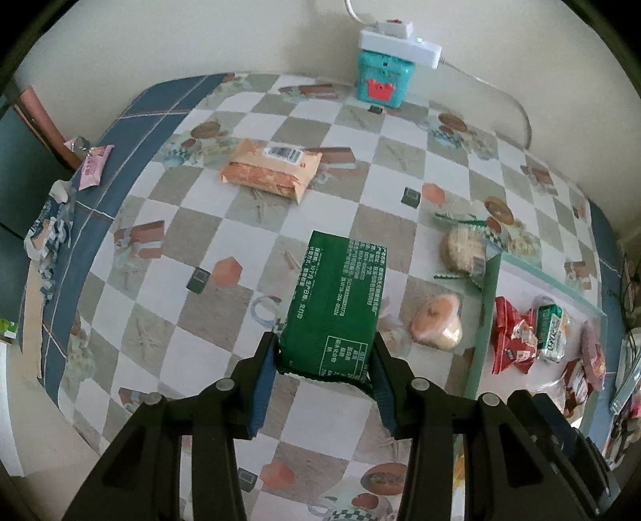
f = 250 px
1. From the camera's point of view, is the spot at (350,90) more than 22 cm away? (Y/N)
Y
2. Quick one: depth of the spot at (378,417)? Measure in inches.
7.6 in
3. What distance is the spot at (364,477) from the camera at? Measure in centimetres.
17.3 cm
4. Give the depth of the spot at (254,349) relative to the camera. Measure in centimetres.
21.2 cm
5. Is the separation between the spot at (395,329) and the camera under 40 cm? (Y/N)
Y
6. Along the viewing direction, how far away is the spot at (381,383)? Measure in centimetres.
8.9 cm
